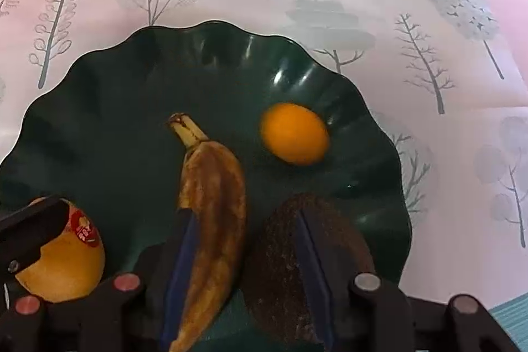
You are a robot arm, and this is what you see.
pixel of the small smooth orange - <294, 133>
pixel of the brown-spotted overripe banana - <214, 208>
